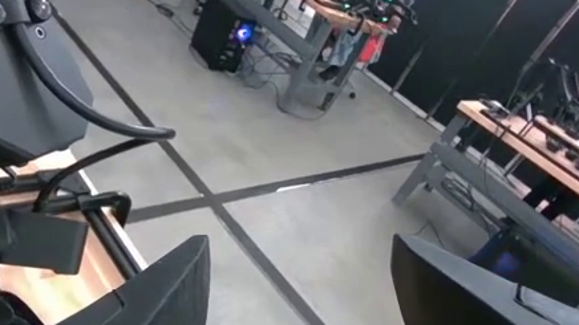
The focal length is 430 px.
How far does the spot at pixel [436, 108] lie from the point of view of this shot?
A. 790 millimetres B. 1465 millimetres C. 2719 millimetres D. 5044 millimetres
D.
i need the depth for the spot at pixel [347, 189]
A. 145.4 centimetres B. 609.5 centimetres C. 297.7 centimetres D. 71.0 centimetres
C.
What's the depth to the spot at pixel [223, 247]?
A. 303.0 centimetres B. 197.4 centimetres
B.
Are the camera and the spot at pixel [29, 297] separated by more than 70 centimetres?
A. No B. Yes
A.
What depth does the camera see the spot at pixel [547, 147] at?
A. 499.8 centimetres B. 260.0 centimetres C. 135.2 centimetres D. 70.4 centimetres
B.
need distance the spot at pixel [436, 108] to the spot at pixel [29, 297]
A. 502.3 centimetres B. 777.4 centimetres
A.
